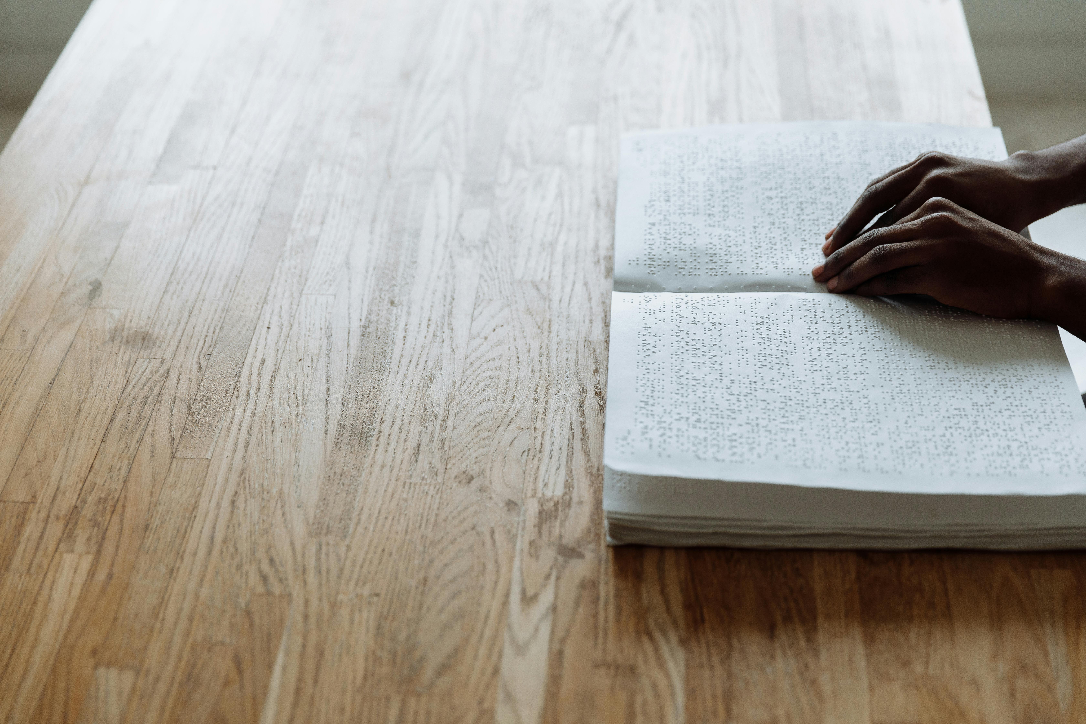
Of the book page at [755, 197] and point [245, 95], the more distant from the viewpoint is point [245, 95].
Point [647, 401] has a depth from the camera of 72.8 cm.
From the look of it, point [390, 147] is 97.7 cm from the camera.
distance from the book page at [755, 197] to point [390, 147] is roughly 30.2 cm
Taking depth into account, point [647, 401] and point [245, 95] are 50.8 cm apart.
The range from the camera to point [113, 224] is 91.6 cm.
